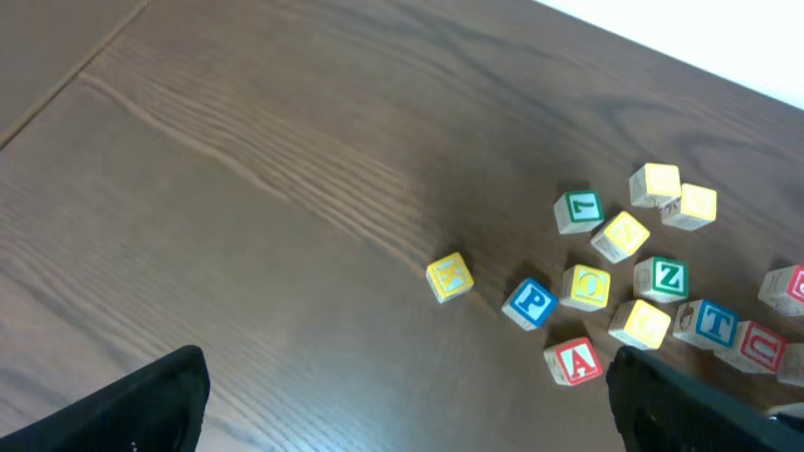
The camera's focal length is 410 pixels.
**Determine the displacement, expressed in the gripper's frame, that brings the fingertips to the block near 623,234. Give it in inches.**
Measured from the fingertips in gripper coordinates, the block near 623,234 lies 7.4 in to the right, 3.5 in down and 9.5 in forward.

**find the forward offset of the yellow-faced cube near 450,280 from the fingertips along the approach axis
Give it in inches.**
The yellow-faced cube near 450,280 is 8.4 in ahead.

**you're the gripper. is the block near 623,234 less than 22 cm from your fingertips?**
no

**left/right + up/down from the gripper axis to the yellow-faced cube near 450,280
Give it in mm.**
Move 38 mm to the right and 117 mm down.

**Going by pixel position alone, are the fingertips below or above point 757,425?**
In the picture, the fingertips are above point 757,425.

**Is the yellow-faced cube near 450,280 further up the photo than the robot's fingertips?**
Yes.

